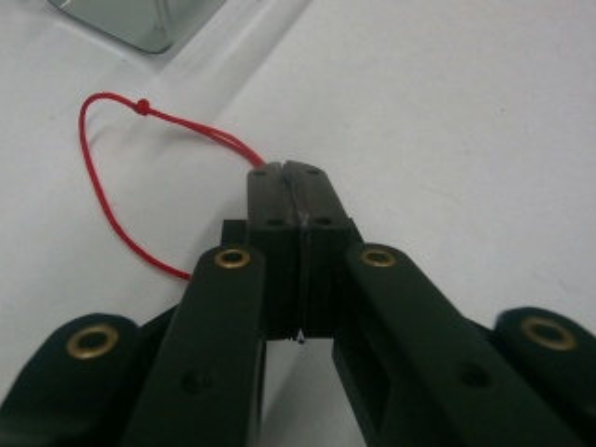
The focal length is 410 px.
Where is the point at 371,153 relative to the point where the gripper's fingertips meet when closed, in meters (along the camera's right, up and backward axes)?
(0.027, 0.016, -0.016)

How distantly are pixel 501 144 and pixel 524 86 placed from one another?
27 millimetres

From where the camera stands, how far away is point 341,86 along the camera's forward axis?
0.435ft

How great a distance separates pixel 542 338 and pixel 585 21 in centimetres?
14.7

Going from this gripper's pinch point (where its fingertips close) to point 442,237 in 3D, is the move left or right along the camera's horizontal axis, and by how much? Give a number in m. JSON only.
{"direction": "right", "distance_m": 0.045}

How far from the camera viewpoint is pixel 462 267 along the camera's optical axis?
11.2 centimetres

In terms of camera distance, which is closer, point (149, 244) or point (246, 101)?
point (149, 244)

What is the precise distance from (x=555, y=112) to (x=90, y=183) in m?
0.146

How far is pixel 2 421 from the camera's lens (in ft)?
0.146

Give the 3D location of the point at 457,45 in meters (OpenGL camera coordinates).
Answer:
(0.055, 0.062, -0.145)

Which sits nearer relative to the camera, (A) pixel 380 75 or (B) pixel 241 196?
(B) pixel 241 196

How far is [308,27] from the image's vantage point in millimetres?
142

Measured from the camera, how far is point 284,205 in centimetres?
8.7

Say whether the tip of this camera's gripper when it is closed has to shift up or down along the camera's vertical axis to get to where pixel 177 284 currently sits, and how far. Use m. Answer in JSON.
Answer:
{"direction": "down", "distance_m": 0.020}

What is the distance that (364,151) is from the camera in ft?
0.405

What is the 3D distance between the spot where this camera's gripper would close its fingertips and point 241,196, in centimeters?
1.2

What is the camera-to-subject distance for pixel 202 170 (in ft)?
0.376

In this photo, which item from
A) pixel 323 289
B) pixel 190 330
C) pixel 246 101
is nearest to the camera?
pixel 190 330

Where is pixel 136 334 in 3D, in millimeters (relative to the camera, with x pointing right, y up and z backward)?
(-25, -17, -60)

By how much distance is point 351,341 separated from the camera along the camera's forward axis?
0.255 feet

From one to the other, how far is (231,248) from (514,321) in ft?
0.163

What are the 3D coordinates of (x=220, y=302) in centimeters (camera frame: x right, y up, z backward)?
(-1.3, -1.3, -6.5)

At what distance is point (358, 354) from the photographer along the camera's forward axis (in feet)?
0.247

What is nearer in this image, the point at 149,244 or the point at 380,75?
the point at 149,244

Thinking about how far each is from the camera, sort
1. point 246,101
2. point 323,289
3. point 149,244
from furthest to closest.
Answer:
1. point 246,101
2. point 149,244
3. point 323,289

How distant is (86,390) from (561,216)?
0.128 m

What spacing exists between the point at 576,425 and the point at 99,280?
0.097 metres
